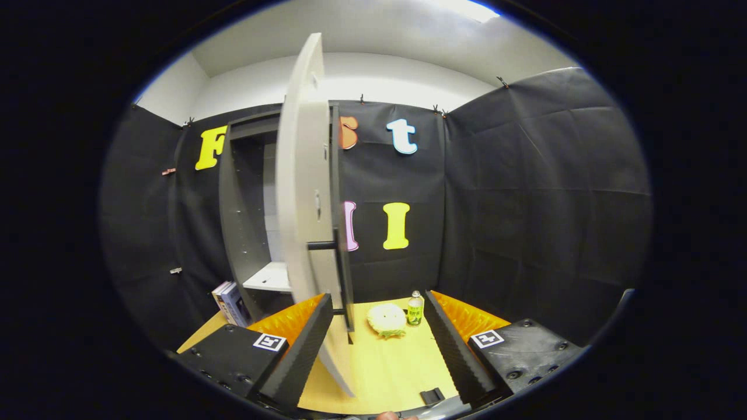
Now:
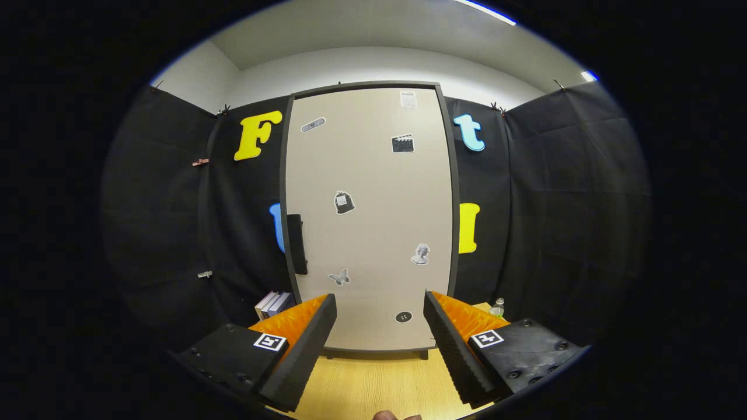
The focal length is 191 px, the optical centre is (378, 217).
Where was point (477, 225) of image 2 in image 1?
[408, 223]
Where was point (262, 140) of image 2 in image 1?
[218, 151]
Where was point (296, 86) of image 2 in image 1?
[253, 96]
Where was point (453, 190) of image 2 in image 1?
[332, 196]
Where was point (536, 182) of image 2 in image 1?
[468, 181]
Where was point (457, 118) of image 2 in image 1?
[391, 123]
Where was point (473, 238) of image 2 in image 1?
[404, 235]
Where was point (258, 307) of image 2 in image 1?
[214, 292]
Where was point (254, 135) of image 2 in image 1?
[211, 147]
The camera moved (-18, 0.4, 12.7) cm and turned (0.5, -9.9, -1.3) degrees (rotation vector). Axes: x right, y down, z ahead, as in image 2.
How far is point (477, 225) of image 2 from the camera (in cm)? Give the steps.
Match in image 1: (408, 223)
Lens distortion: too large to triangulate
Estimated depth ≈ 96.2 cm
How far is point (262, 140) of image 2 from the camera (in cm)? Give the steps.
Match in image 1: (218, 151)
Lens distortion: too large to triangulate
Estimated depth ≈ 77.8 cm
